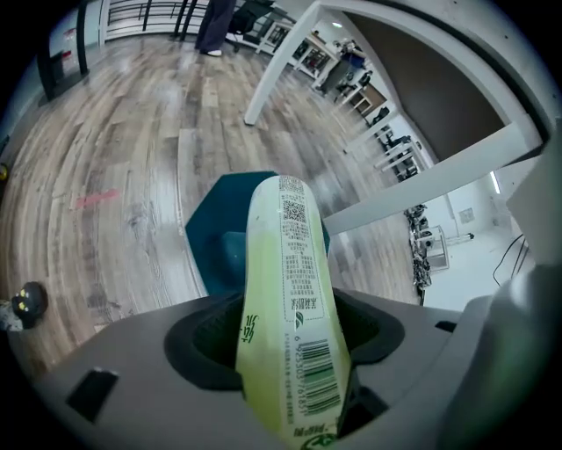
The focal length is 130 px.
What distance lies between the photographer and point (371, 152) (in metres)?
2.246

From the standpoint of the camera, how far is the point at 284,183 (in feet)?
0.333

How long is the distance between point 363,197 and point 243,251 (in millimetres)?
1241

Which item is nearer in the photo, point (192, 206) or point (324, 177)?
point (192, 206)

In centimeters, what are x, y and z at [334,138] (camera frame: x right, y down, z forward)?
(52.8, -98.4, 130.4)

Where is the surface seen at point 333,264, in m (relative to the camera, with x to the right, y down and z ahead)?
(0.258, 0.224, 0.710)

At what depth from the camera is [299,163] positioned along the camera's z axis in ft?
2.654

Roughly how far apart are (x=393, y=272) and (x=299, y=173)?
1.461 metres

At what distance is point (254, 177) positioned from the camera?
22.7cm

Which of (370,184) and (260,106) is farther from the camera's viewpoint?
(370,184)

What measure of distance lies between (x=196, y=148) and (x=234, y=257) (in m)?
0.503

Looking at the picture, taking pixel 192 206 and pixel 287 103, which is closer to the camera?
pixel 192 206

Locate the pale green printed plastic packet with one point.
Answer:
(287, 264)

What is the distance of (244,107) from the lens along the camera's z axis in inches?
27.68

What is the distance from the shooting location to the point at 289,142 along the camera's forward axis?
0.822 meters

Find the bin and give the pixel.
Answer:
(211, 243)

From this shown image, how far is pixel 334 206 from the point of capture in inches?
34.35

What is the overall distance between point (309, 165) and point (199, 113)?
2.437 feet

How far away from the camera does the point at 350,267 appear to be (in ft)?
2.588
